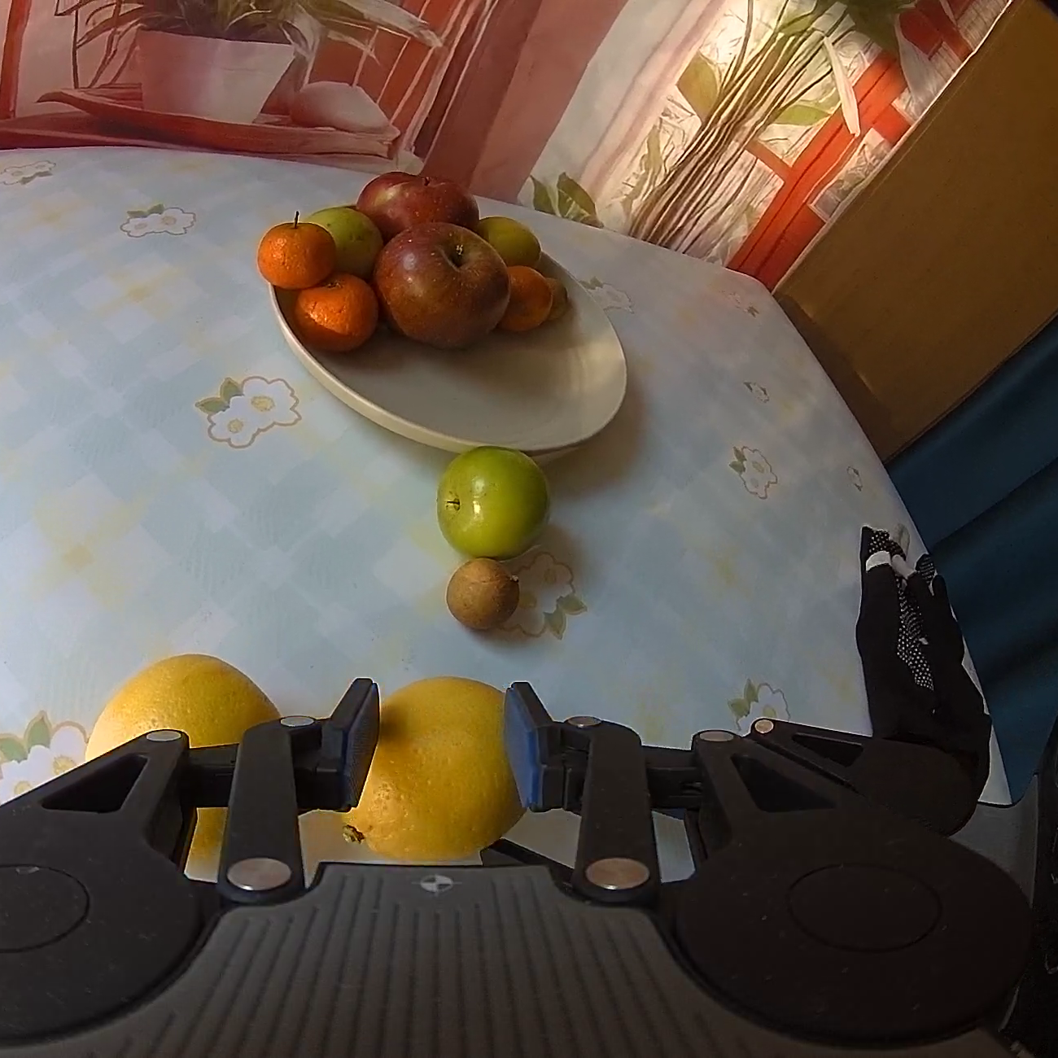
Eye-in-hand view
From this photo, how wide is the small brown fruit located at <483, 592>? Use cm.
2.7 cm
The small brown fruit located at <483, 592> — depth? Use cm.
It's about 22.2 cm away.
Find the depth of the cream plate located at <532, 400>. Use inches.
I'd say 12.3 in.
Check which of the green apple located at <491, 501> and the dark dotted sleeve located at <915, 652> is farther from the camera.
The dark dotted sleeve is further away.
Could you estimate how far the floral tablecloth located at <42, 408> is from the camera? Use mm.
The floral tablecloth located at <42, 408> sits about 221 mm away.
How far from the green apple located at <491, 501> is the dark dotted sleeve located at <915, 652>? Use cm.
Roughly 31.0 cm in a straight line.
